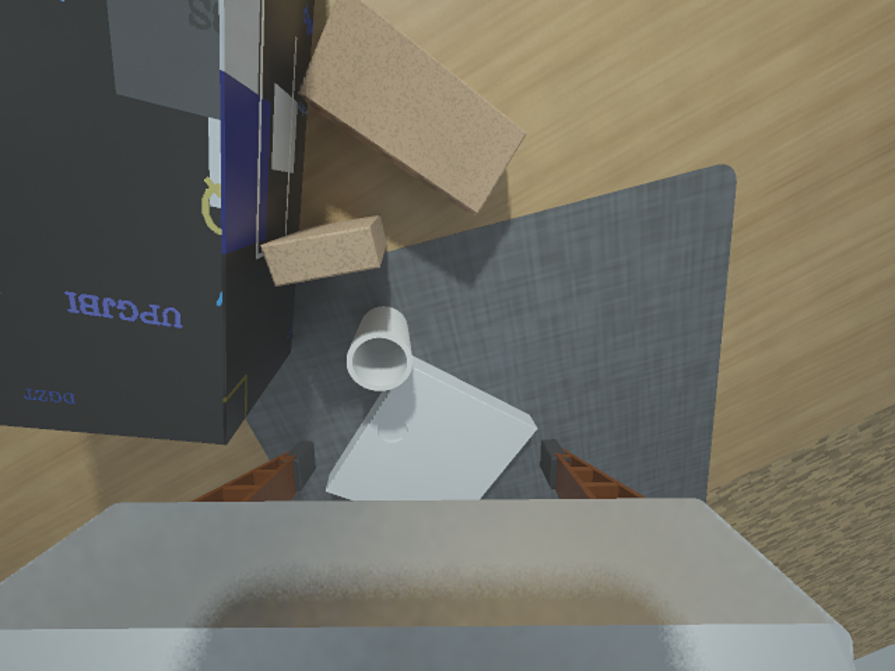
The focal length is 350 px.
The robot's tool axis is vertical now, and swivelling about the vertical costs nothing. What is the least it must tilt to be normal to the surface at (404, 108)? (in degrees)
0 degrees
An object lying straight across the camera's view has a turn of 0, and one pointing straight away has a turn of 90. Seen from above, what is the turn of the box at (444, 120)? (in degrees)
32 degrees
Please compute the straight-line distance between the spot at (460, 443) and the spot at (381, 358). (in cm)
8.4cm
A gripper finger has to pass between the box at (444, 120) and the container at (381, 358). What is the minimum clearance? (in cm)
6.9cm
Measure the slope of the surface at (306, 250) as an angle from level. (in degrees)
0 degrees
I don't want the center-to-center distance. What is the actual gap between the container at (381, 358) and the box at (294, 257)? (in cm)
3.5cm
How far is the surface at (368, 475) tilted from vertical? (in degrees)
90 degrees
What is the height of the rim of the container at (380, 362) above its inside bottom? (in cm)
3.8cm
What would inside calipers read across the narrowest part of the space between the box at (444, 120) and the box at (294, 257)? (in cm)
2.6cm
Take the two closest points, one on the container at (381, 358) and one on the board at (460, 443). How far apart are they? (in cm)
0.7cm
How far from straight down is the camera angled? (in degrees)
24 degrees
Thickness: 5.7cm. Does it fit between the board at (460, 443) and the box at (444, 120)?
yes
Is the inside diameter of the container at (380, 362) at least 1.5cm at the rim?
yes
